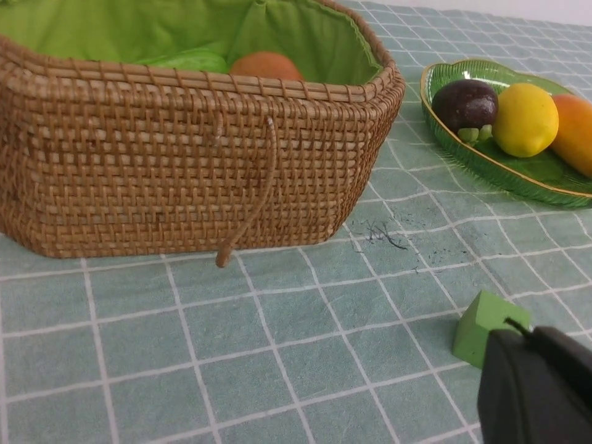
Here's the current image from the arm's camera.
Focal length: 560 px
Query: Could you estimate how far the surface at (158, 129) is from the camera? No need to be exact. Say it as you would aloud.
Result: Twelve inches
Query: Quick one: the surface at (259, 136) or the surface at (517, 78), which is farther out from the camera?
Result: The surface at (517, 78)
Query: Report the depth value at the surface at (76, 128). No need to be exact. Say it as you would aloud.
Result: Eleven inches
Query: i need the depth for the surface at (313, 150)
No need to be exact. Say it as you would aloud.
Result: Thirteen inches
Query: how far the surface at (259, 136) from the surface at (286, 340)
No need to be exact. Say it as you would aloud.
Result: Five inches
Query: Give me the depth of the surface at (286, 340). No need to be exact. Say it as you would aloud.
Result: Fourteen inches
